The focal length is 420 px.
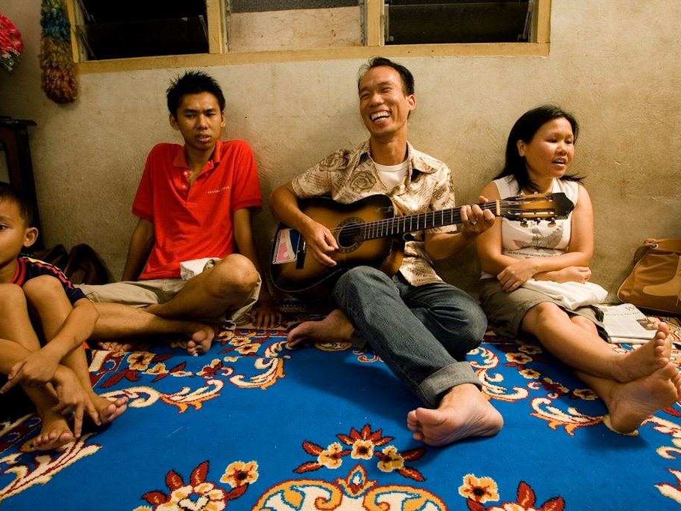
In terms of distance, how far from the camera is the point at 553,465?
1.03 metres

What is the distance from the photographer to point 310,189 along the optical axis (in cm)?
199

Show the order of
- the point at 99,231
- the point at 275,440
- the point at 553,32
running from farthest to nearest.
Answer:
the point at 99,231
the point at 553,32
the point at 275,440

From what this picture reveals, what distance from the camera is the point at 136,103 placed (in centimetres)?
226

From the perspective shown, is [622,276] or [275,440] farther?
[622,276]

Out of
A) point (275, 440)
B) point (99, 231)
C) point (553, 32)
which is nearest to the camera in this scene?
point (275, 440)

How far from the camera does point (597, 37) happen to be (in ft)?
6.69

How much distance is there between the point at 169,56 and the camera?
7.23 ft

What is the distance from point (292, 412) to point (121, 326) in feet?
2.92

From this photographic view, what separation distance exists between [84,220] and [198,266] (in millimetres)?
1052

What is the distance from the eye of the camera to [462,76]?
2.11 meters

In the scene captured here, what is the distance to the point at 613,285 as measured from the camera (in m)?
2.26

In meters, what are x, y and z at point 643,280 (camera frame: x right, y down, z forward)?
(1.49, 0.12, 2.09)

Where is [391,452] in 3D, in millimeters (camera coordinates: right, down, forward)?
(131, 502, 1076)

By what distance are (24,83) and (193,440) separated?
7.59 feet

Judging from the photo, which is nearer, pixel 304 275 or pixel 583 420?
pixel 583 420

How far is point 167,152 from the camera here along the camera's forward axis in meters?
2.14

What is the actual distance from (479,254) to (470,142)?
0.66 metres

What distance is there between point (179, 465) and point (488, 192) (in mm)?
1607

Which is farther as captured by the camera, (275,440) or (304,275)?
(304,275)

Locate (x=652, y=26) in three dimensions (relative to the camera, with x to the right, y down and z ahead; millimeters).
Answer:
(1479, -1084, 2018)

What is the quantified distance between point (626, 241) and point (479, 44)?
4.14ft

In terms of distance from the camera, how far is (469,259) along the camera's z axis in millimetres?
2279
